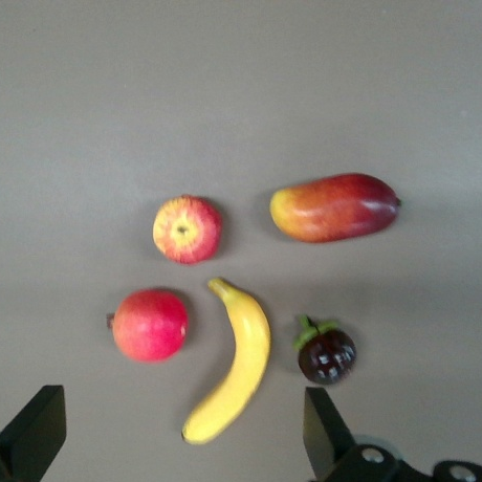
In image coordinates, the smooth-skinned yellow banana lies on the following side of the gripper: right.
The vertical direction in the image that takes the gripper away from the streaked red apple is down.
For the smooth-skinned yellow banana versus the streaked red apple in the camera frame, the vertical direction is down.
